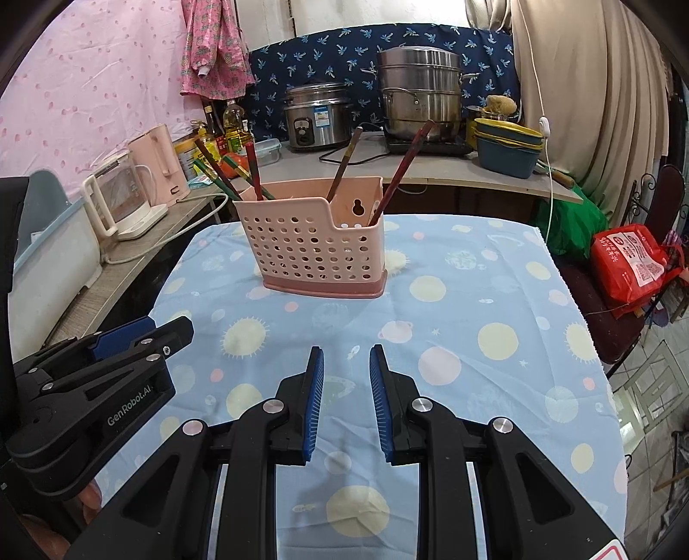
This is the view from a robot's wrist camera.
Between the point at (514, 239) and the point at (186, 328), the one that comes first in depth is the point at (186, 328).
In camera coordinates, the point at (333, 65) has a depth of 0.824 m.
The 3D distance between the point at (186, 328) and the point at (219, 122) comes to 1.119 m.
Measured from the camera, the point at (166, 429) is 0.230 m away.
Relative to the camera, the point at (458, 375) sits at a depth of 0.252 m.
